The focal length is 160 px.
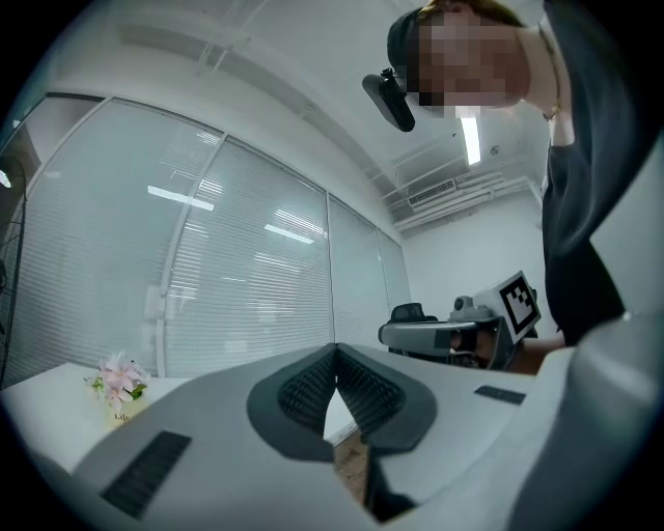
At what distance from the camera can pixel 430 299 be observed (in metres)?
2.558

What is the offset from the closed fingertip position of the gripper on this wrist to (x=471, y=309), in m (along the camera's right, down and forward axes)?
(0.166, 0.001, 0.046)

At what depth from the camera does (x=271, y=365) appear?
0.252 ft

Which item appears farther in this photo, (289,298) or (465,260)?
(465,260)

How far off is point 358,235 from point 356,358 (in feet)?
6.036

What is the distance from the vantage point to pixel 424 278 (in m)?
2.711

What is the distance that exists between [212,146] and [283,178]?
617mm

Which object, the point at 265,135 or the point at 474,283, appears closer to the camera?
the point at 265,135

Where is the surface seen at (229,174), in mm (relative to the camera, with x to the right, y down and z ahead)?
(-703, -628, 865)

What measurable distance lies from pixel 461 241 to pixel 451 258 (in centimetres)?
39.8

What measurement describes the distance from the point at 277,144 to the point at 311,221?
2.767ft

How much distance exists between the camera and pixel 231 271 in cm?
77.7

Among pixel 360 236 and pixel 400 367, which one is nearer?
pixel 400 367

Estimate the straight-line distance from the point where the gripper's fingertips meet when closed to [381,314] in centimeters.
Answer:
183.2

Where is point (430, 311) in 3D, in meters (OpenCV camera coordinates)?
(1.738, 0.810, 2.494)

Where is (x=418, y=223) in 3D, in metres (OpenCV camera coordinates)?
(1.668, -0.843, 2.781)

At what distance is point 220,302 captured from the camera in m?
0.695

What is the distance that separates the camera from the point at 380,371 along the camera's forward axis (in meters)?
0.069

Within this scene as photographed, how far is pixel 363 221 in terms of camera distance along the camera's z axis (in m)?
2.082

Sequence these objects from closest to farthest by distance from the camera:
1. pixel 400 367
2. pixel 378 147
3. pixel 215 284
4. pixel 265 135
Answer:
pixel 400 367 → pixel 215 284 → pixel 265 135 → pixel 378 147

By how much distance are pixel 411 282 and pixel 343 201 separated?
2.066m

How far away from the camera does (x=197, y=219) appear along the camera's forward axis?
0.681 metres

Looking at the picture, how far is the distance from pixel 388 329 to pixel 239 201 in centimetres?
110.3

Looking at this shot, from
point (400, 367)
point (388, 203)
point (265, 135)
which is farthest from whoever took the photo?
point (388, 203)

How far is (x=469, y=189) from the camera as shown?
2.022 metres

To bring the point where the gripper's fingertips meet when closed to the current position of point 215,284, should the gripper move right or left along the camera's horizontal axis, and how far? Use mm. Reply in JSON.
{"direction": "left", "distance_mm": 615}

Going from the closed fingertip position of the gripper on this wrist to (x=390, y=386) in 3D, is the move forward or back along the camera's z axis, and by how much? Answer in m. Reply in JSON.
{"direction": "back", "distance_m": 0.049}
